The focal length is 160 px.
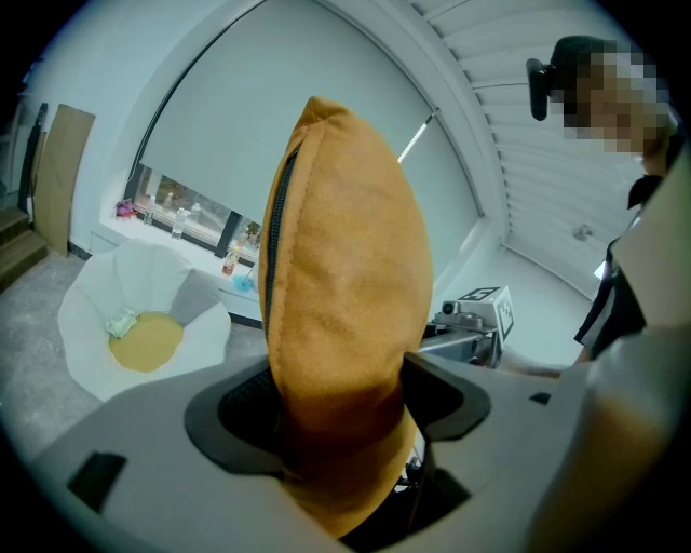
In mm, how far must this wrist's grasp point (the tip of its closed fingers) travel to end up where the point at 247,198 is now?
1209

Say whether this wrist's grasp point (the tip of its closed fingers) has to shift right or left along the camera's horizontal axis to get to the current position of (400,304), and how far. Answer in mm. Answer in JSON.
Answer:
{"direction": "right", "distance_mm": 21}

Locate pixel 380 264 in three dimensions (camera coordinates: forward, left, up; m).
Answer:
(0.075, -0.017, 0.005)

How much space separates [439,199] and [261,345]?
225.5cm

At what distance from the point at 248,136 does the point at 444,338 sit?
52.29 inches

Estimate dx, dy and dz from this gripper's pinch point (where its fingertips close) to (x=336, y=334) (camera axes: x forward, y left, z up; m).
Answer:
(-0.045, 0.011, 0.029)

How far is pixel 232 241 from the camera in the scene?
1.244 meters

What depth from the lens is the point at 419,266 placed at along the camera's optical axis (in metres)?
0.091

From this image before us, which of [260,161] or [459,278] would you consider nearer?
[260,161]

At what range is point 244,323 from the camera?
1180 mm

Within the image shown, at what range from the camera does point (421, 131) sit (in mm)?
1108

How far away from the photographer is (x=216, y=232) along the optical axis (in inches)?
45.66

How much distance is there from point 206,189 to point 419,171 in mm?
1736

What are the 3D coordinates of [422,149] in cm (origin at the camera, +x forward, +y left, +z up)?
(120.6, -72.3, 117.2)

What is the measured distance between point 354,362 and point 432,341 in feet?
0.363

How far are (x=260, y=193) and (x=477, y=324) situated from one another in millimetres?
1248

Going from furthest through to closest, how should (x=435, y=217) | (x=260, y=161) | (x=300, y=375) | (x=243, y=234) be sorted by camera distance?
(x=435, y=217)
(x=243, y=234)
(x=260, y=161)
(x=300, y=375)

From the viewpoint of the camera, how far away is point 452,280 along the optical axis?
6.900 feet

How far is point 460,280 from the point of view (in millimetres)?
2176

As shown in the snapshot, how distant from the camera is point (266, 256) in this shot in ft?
0.215

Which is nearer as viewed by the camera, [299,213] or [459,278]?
[299,213]

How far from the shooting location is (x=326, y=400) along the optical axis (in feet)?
0.209

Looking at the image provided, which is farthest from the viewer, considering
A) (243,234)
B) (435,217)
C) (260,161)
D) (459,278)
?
(459,278)

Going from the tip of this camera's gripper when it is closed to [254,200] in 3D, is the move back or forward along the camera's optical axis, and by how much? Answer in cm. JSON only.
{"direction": "forward", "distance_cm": 85.9}

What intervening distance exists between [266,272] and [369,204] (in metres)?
0.055

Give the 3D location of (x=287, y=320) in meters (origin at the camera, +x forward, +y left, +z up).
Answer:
(0.062, 0.023, -0.018)

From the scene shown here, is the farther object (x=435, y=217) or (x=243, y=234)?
(x=435, y=217)
